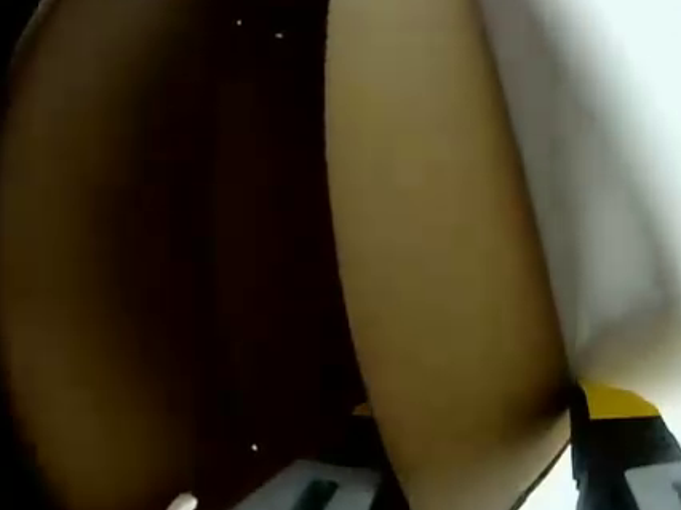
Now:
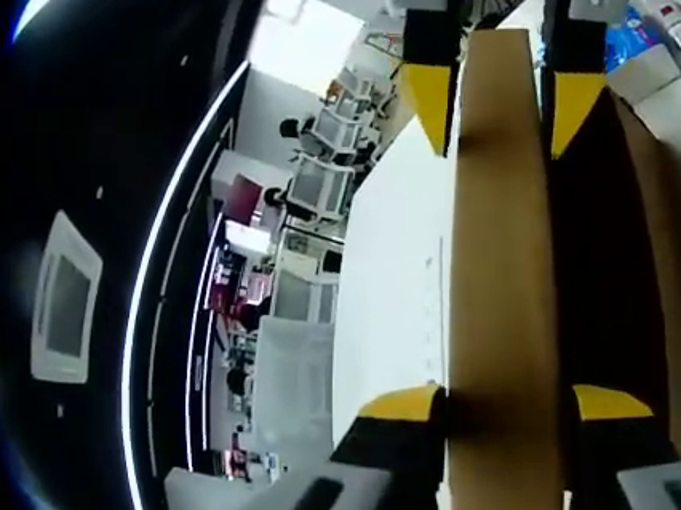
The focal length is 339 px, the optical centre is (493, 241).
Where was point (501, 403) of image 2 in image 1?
moved
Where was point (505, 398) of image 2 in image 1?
moved
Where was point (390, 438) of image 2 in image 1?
on the gripper
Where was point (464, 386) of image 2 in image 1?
moved
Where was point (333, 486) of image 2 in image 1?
on the gripper
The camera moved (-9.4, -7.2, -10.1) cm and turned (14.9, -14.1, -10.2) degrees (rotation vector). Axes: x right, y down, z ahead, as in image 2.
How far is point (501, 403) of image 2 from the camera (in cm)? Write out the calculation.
In image 1: it moved, so can't triangulate
Depth ≈ 10.1 cm
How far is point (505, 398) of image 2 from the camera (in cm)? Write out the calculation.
In image 1: it moved, so can't triangulate
Depth ≈ 10.2 cm
